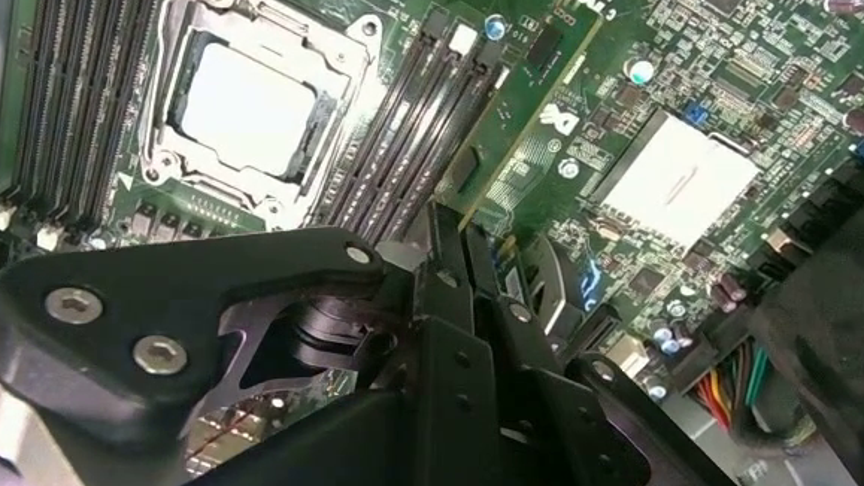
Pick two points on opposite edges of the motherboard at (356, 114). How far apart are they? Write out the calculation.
Actual span ~ 32.5 cm
Edge pixels: (8, 72), (836, 174)
Apparent span = sqrt((836 - 8)**2 + (174 - 72)**2) = 834 px
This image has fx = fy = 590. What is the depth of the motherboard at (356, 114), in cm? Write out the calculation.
Distance = focal length * actual span / apparent span = 590 * 32.5 / 834 = 23.0 cm
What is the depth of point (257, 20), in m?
0.20
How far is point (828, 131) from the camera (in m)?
0.22
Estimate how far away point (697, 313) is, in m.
0.27
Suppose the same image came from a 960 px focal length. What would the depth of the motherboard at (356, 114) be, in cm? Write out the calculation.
Distance = focal length * actual span / apparent span = 960 * 32.5 / 834 = 37.4 cm
